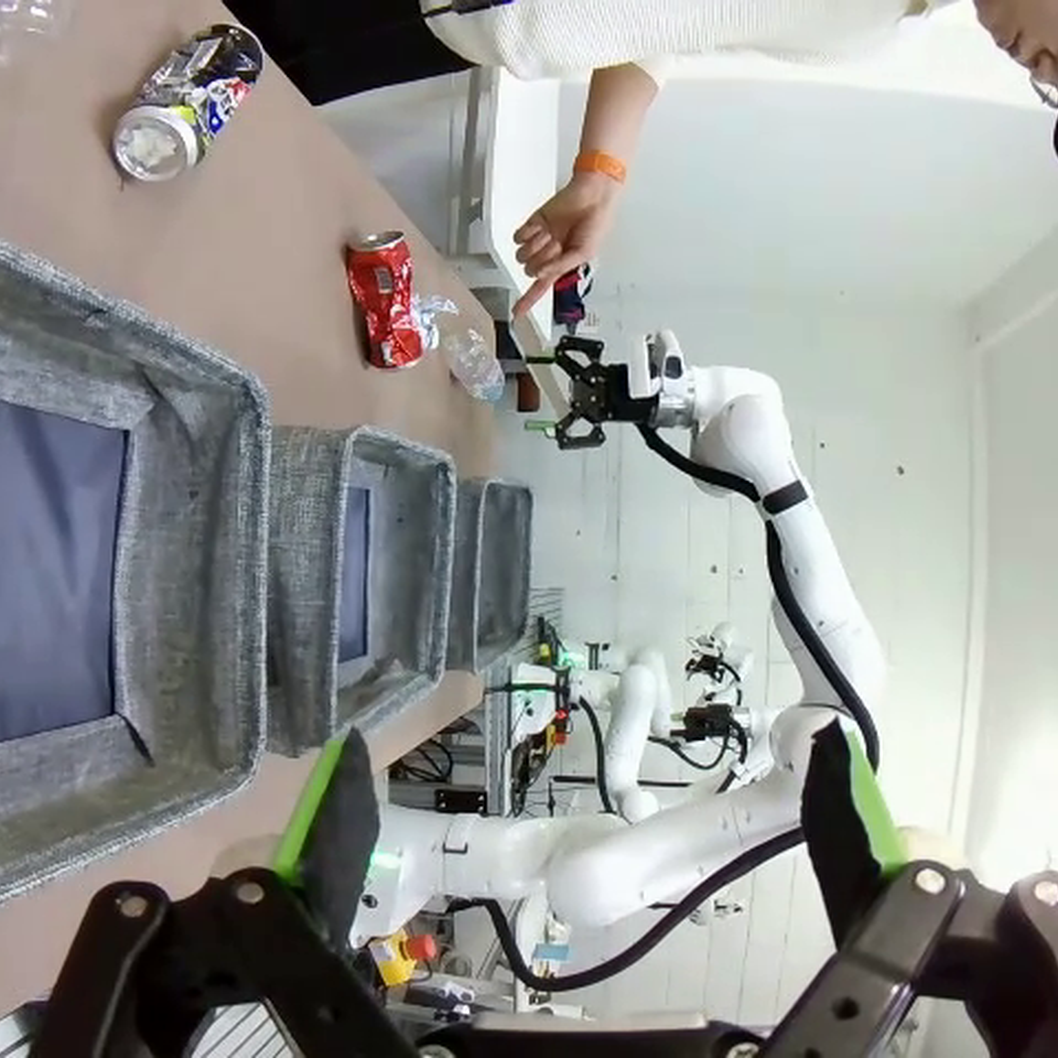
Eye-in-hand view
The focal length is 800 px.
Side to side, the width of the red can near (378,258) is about 4.9 cm.
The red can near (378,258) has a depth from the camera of 67.1 cm.
